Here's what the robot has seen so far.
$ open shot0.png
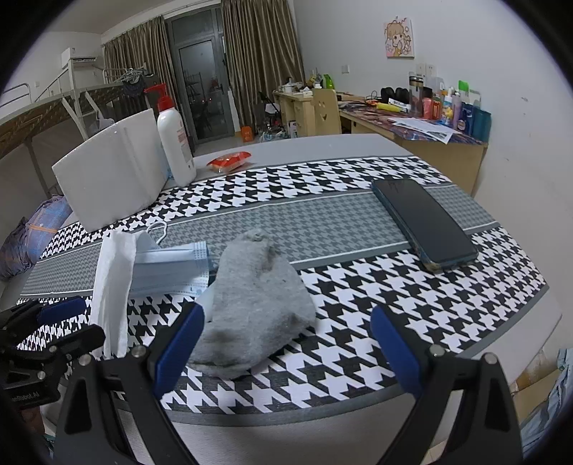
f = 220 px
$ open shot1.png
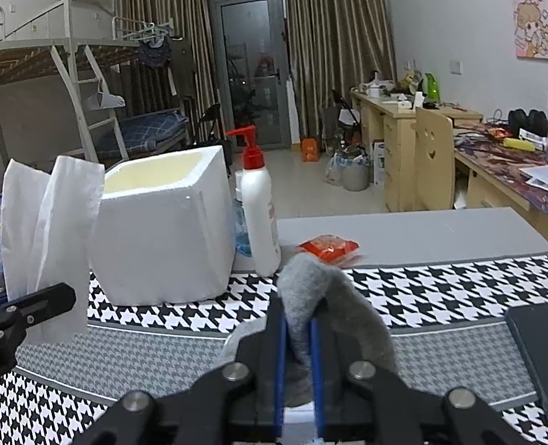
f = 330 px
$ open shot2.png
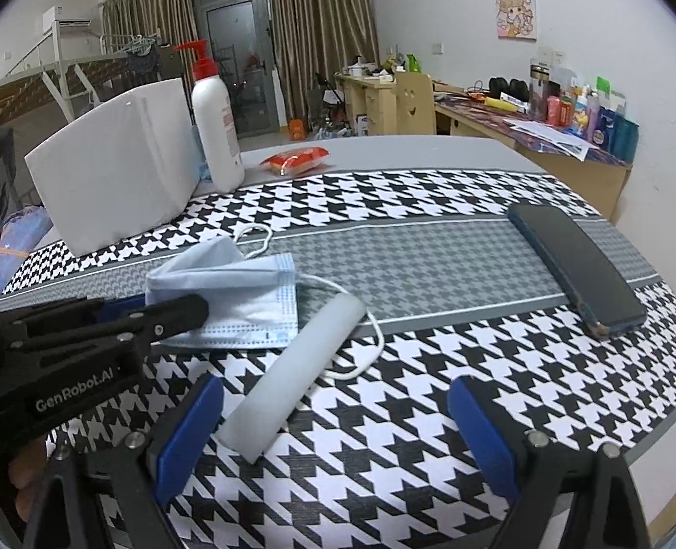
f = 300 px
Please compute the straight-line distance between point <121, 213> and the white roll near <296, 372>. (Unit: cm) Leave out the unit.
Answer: 28.1
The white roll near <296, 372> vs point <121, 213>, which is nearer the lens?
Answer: white roll near <296, 372>
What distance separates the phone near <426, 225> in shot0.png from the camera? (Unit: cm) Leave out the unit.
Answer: 20.1
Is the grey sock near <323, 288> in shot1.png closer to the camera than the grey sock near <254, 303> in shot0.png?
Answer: yes
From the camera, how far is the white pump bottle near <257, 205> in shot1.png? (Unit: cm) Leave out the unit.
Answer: 40.0
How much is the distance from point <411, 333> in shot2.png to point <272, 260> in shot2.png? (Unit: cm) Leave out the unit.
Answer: 8.9
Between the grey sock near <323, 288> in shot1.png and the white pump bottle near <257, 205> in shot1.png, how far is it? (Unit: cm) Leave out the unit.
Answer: 29.7
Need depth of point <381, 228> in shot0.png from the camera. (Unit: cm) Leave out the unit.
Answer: 22.3
